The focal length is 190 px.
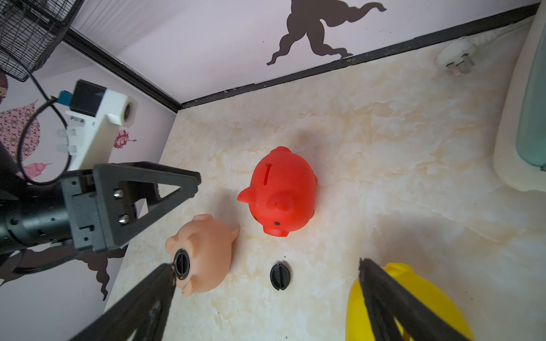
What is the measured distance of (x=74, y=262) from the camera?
0.55m

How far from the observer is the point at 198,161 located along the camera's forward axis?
550 millimetres

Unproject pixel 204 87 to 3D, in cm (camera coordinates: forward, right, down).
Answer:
(62.0, -19.8, -23.3)

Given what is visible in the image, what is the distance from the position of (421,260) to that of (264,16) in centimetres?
45.5

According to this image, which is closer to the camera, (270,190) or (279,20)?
(270,190)

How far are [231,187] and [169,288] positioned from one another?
35.2cm

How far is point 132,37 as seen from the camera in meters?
0.50

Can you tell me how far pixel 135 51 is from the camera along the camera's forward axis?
21.25 inches

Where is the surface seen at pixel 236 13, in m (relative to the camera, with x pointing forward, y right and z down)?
(0.390, -0.059, -0.286)

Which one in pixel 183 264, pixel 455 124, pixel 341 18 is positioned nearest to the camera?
pixel 455 124

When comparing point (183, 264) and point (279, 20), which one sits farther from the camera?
point (279, 20)

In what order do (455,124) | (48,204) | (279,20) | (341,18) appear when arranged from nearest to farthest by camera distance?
(48,204) → (455,124) → (341,18) → (279,20)

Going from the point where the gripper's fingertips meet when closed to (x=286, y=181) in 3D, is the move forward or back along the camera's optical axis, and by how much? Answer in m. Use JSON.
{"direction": "forward", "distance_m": 0.164}

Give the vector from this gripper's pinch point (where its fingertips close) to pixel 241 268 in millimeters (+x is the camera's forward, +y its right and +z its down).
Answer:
(265, -48, 133)

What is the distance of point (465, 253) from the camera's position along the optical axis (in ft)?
0.70

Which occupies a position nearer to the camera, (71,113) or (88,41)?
(71,113)

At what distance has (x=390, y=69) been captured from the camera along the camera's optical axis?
1.086 feet

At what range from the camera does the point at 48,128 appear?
0.50m

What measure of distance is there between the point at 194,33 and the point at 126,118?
1.098 ft

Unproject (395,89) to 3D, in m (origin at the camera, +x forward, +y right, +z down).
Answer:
(0.315, 0.214, -0.114)

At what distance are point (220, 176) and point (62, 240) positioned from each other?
0.30 meters

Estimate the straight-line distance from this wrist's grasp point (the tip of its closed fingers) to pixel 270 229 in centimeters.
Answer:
18.6

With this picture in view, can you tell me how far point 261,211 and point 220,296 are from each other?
0.22 metres

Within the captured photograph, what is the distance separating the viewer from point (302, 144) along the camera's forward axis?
1.241ft

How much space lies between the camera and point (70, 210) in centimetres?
16.1

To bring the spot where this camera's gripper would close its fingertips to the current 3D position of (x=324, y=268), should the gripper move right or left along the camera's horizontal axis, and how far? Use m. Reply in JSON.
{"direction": "right", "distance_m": 0.086}

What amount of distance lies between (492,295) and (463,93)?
0.754 ft
